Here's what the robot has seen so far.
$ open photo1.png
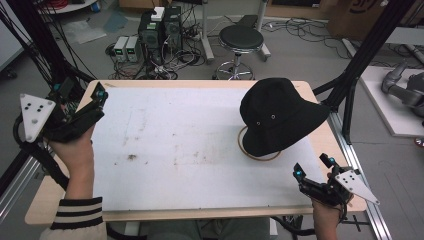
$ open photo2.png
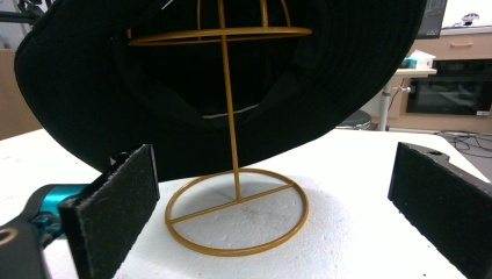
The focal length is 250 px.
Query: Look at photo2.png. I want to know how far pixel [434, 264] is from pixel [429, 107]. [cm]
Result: Just about 257.5 cm.
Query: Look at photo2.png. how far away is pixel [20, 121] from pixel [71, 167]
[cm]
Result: Straight line: 190.4 cm.
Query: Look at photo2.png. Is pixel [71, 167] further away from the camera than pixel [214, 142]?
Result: yes
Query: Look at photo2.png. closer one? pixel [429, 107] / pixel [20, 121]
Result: Pixel [20, 121] is in front.
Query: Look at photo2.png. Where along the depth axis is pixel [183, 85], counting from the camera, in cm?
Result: About 28.0 cm from the camera.
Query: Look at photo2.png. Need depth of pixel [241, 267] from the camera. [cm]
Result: Roughly 20.2 cm from the viewpoint.
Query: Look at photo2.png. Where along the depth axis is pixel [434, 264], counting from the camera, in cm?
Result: Looks like 19.4 cm.
